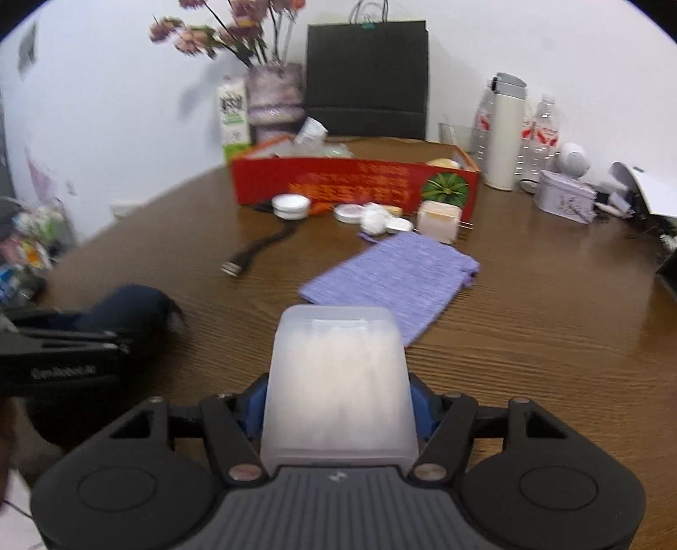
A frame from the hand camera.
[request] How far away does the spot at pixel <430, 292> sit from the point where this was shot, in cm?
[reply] ~24 cm
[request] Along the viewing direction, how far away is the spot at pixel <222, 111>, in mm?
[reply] ~608 mm
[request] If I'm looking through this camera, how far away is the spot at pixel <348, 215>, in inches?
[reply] ~14 in
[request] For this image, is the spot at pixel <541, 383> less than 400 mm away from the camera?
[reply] yes
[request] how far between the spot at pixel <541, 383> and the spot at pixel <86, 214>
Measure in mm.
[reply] ~1750 mm
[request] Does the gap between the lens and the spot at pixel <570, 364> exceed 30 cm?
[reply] no
